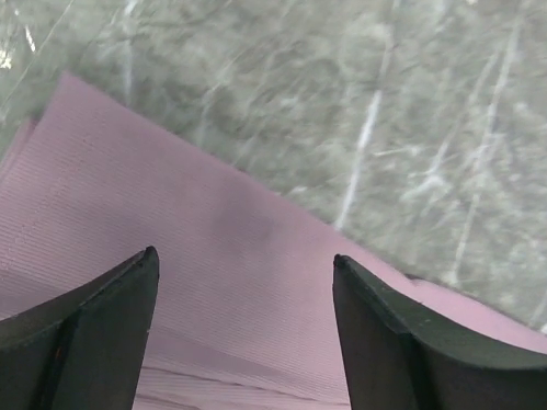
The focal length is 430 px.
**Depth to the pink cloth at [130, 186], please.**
roughly 17.9 cm

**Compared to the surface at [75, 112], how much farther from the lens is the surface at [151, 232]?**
roughly 2.5 cm

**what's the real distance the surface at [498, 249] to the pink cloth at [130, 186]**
roughly 26.6 cm

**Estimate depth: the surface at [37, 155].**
roughly 16.0 cm

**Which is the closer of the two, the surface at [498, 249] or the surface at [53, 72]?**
the surface at [53, 72]

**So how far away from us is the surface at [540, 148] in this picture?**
roughly 31.3 cm

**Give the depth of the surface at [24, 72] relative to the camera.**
roughly 15.2 cm

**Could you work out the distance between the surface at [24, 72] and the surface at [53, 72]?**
roughly 0.9 cm

